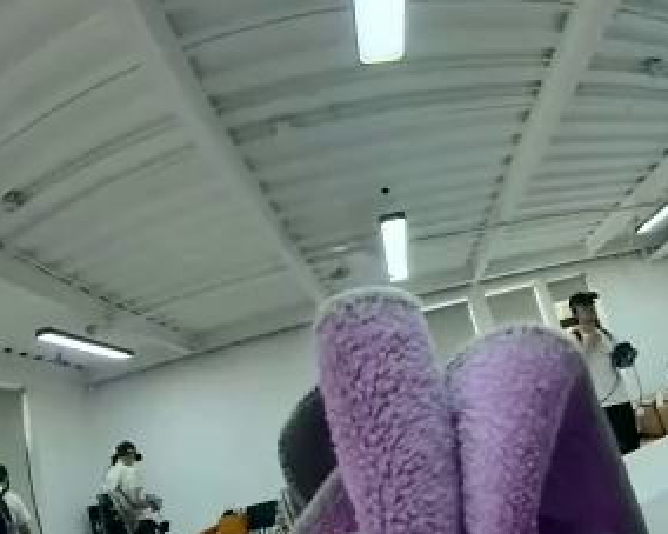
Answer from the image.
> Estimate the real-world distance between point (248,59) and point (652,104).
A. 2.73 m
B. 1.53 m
A
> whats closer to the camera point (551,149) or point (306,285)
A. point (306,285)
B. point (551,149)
B
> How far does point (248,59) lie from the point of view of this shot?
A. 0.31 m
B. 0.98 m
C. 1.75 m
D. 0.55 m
C
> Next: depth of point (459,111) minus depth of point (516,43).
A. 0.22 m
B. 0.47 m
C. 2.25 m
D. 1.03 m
B
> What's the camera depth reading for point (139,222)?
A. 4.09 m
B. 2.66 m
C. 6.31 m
B
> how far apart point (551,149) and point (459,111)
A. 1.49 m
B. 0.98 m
B
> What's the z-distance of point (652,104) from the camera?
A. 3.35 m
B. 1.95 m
B
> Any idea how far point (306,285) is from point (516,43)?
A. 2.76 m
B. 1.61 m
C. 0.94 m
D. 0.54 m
A
